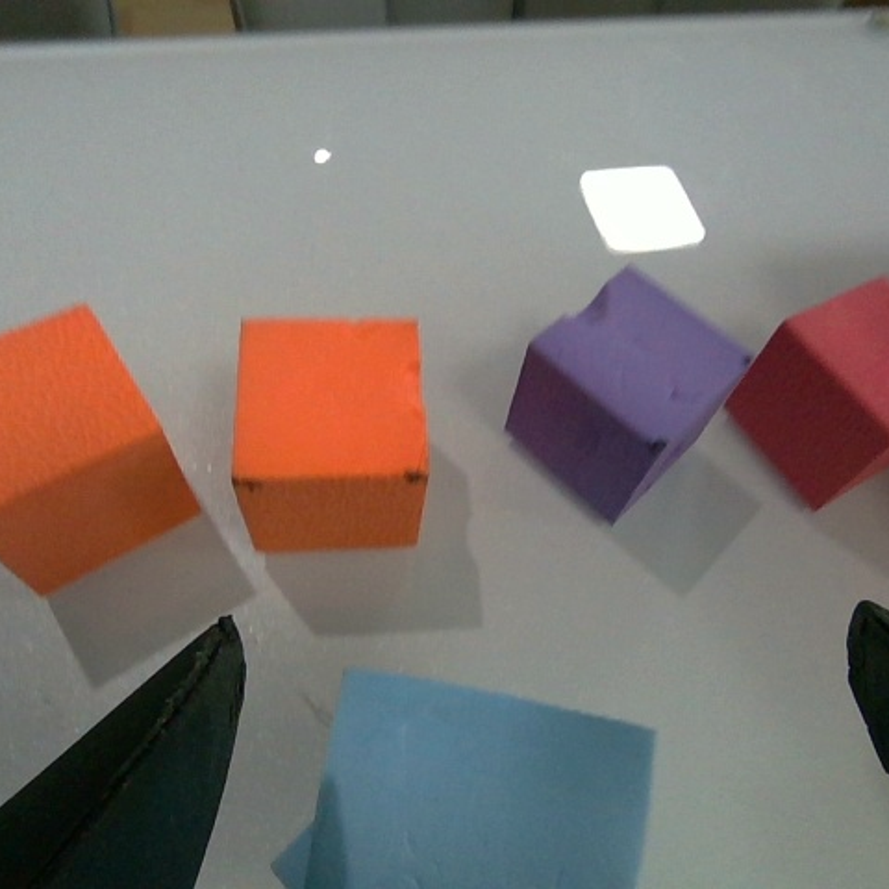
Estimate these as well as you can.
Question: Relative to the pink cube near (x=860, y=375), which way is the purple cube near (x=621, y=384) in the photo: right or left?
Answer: left

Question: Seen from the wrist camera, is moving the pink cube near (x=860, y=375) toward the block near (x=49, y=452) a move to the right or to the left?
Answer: left

